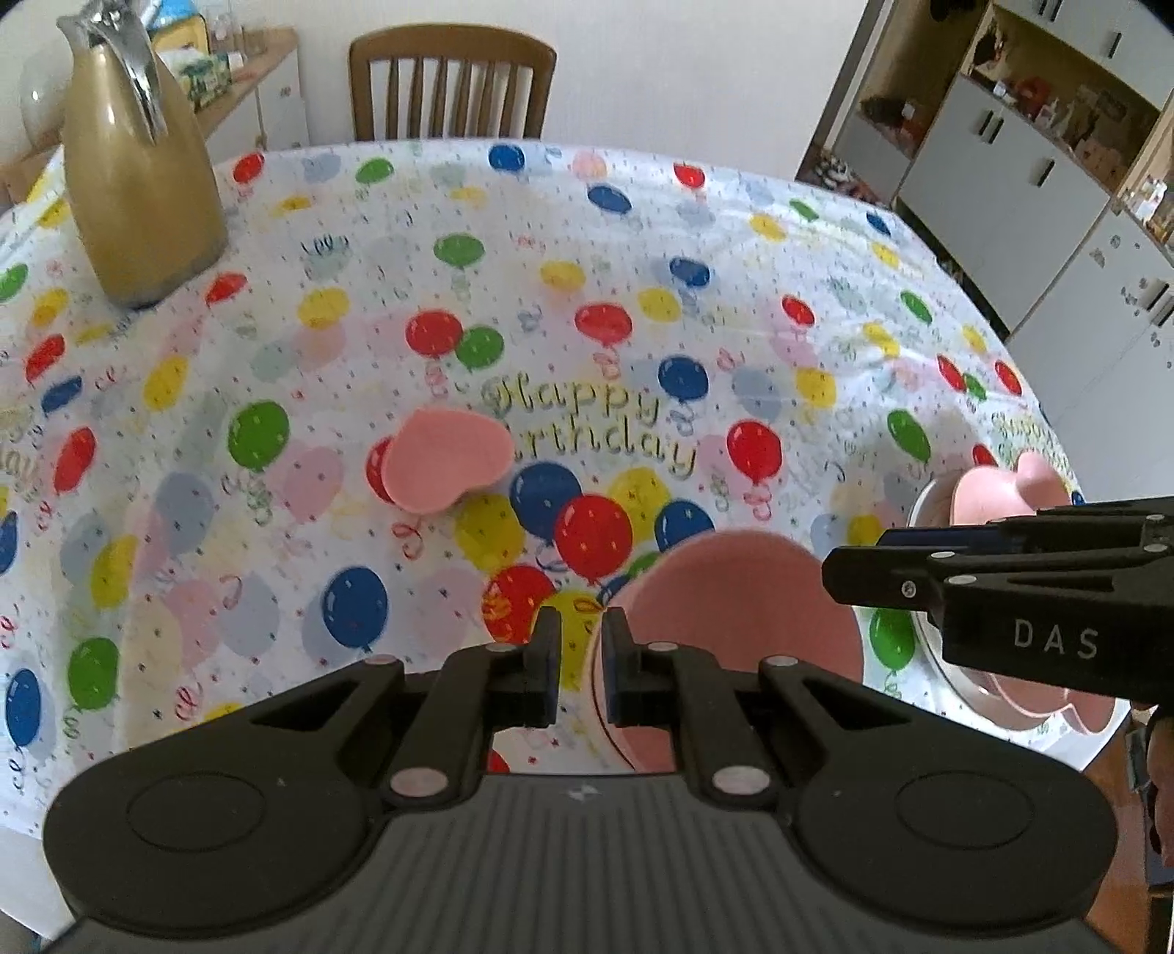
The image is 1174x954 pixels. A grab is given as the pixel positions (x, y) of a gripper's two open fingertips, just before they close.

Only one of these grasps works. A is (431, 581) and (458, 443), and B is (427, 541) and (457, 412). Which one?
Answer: B

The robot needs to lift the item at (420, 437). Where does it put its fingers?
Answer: [[373, 478], [523, 465]]

